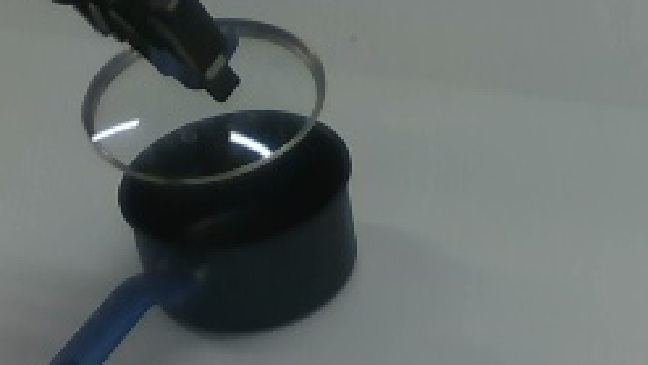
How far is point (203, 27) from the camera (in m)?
0.99
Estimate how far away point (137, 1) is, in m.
0.98
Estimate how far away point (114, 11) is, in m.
1.00
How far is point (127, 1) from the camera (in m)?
0.99
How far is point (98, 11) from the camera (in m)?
1.02
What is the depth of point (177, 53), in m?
1.02
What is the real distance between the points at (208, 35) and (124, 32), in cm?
7.9
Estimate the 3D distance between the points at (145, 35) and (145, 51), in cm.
7.3
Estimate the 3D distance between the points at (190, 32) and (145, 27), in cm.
4.3
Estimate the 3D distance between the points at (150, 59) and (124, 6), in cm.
9.0
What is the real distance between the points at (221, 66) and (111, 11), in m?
0.08
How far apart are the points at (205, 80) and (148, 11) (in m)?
0.07
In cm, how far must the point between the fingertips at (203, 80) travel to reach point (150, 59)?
3.9
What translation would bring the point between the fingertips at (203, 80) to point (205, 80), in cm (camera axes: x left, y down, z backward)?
-0.4, 0.2, 4.2
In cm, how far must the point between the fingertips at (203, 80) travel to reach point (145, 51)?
4.4
